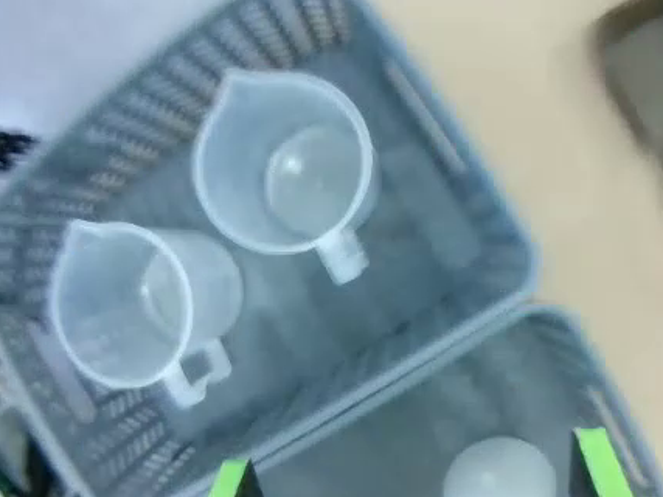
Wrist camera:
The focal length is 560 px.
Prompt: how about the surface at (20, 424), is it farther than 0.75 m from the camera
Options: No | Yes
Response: Yes

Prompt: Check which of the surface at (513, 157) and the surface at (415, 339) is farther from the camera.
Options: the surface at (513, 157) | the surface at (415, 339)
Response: the surface at (513, 157)

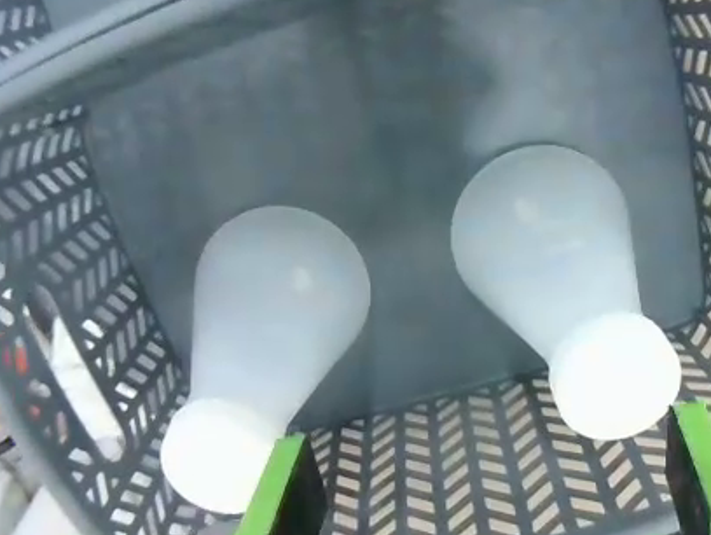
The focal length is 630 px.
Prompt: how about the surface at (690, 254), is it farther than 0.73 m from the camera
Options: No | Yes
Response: No

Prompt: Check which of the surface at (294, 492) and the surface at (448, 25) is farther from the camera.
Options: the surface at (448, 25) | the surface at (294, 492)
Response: the surface at (448, 25)

